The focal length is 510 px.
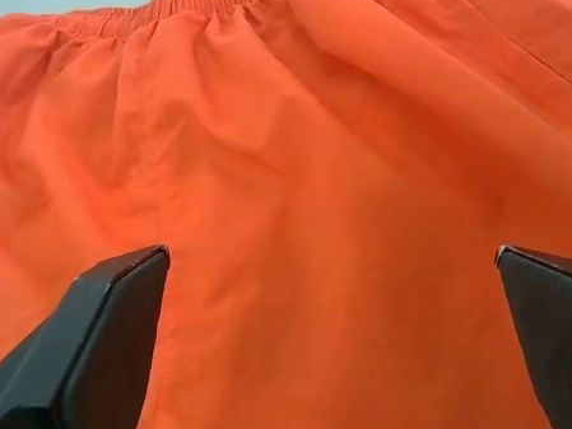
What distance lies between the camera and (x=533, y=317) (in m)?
0.092

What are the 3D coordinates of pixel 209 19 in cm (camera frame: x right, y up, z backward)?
(-3.0, 7.7, -20.2)

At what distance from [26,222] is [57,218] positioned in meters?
0.017

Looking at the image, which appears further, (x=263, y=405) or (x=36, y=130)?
(x=36, y=130)

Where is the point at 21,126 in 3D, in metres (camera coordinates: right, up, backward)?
(-0.105, 0.035, -0.200)

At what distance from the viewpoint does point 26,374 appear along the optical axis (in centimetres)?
6.2

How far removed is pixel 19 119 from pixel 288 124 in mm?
113

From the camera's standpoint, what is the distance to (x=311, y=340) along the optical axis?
139mm

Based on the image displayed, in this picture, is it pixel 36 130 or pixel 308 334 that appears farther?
pixel 36 130

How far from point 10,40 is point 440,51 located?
176 mm

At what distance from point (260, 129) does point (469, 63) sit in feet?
0.226

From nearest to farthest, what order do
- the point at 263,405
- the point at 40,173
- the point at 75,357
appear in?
1. the point at 75,357
2. the point at 263,405
3. the point at 40,173

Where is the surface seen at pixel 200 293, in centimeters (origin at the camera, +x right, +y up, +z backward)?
(-2.6, -2.4, -15.1)

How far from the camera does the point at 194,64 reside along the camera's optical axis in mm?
191

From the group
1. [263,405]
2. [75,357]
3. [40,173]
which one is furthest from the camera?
[40,173]

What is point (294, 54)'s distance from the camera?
0.186 metres

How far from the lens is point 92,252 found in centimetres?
16.2

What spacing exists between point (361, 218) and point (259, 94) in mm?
58

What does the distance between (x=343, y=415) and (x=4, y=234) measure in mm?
133

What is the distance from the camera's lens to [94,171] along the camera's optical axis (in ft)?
0.595

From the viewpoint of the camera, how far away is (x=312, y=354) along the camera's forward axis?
5.41 inches

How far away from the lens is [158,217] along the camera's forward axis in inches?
6.53

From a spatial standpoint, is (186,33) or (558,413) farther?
(186,33)
